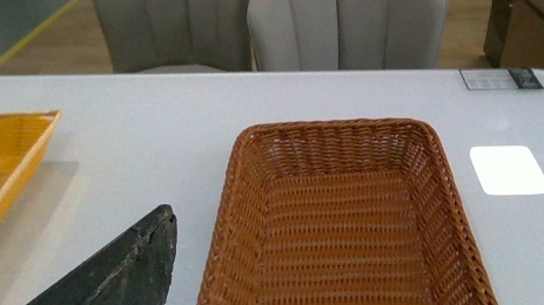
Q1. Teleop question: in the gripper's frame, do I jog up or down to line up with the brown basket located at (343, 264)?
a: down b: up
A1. a

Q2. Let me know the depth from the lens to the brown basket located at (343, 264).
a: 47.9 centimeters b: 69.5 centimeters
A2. a

